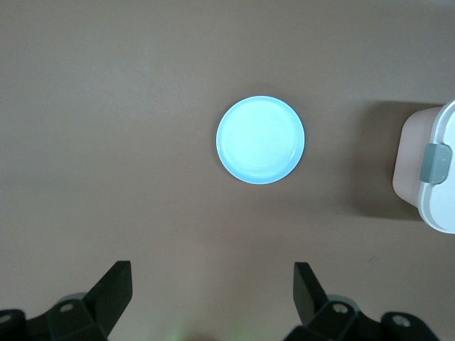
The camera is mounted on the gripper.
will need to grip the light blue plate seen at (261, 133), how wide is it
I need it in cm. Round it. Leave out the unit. 19
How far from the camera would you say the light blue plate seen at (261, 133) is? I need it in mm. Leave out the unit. 591
